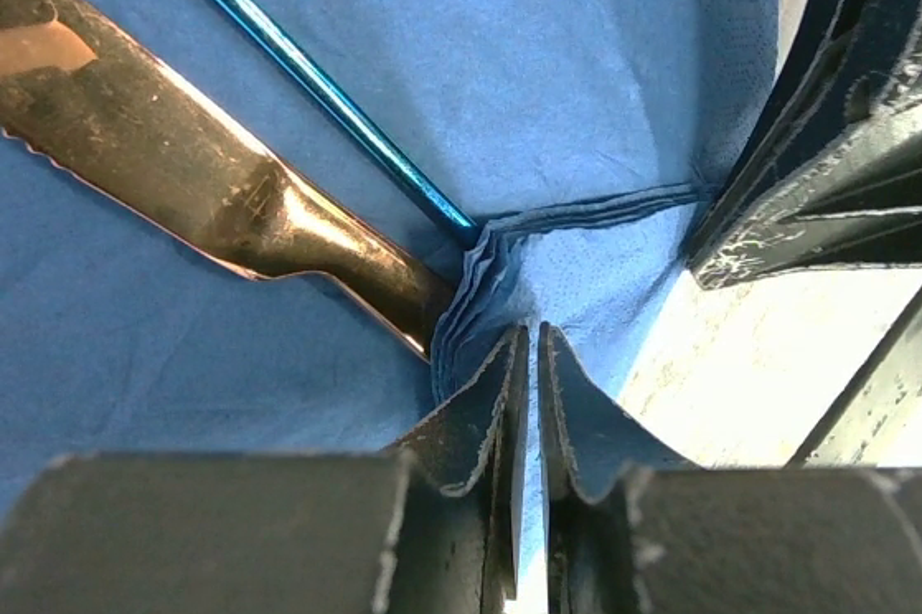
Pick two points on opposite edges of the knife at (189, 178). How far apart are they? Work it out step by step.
True size ≈ 2.0 cm
Edges: (155, 223), (235, 120)
Apparent size = √((235 - 155)² + (223 - 120)²) = 130 px
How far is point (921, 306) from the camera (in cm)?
40.0
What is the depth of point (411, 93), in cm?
12.1
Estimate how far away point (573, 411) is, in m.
0.09
